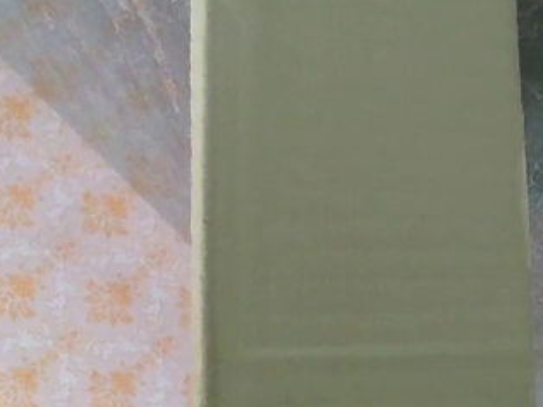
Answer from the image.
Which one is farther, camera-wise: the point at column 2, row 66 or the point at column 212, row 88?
point at column 2, row 66
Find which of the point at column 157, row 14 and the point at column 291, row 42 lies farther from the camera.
point at column 157, row 14
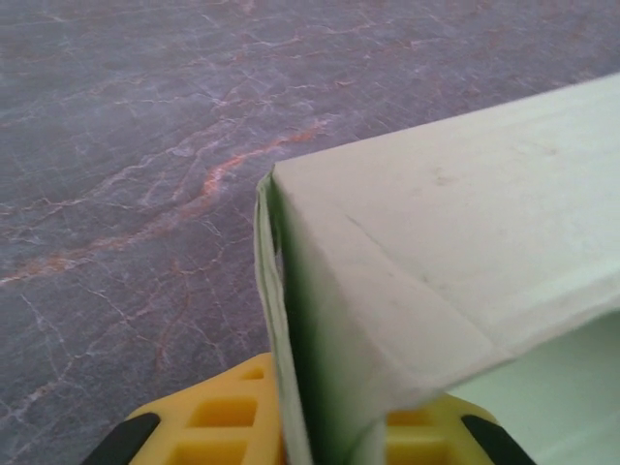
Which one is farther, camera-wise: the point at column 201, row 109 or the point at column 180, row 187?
point at column 201, row 109
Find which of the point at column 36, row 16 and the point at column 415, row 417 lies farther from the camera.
point at column 36, row 16
